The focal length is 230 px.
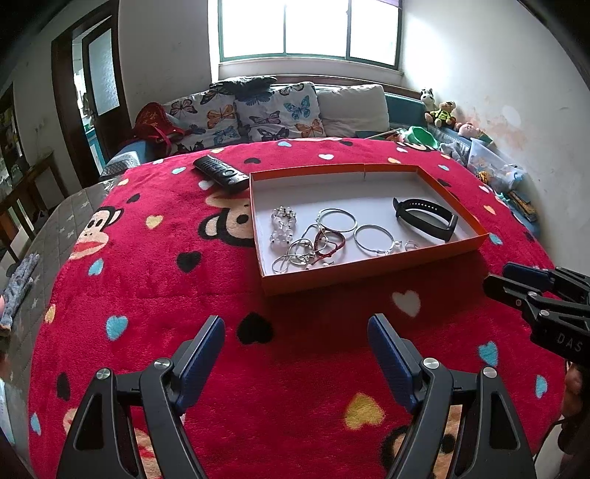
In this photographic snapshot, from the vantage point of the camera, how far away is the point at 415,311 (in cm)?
19.4

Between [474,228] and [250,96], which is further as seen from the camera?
[250,96]

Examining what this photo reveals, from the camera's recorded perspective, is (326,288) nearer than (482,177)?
Yes

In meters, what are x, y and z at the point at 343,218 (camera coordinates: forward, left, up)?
(0.281, -0.061, 0.048)

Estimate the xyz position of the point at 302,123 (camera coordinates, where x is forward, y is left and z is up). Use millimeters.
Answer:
(1423, -52, 947)

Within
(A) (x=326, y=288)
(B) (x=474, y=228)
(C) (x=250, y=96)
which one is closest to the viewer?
(A) (x=326, y=288)

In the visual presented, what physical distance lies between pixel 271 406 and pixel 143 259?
226 millimetres

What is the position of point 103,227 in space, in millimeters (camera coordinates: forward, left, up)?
(281, 328, 49)

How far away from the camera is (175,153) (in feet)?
4.231

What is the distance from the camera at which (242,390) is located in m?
0.149

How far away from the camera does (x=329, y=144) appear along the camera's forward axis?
18.62 inches

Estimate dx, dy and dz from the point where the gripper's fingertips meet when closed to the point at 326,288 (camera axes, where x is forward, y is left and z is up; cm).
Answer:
(8.4, -2.9, 0.4)

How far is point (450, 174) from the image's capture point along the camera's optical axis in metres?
0.416

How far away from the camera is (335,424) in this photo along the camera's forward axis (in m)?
0.130

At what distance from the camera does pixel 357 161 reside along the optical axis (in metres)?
0.415

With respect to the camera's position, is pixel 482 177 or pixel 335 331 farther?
pixel 482 177

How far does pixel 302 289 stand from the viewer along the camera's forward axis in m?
0.211

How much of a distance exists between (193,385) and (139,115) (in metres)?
1.872

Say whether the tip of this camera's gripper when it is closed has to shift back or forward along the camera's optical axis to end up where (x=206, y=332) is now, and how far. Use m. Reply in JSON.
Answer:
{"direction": "back", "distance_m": 0.036}

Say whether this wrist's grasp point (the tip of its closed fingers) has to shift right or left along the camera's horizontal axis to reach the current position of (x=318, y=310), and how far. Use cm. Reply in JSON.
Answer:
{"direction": "right", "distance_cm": 2.0}

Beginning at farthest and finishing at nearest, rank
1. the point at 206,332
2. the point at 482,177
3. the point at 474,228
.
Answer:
the point at 482,177 → the point at 474,228 → the point at 206,332

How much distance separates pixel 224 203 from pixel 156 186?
174mm

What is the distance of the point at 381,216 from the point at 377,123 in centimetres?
166.8

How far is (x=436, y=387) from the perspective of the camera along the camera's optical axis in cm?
5.7

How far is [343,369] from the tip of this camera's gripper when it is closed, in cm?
7.3

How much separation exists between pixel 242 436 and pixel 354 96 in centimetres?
193.5

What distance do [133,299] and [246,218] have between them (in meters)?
0.176
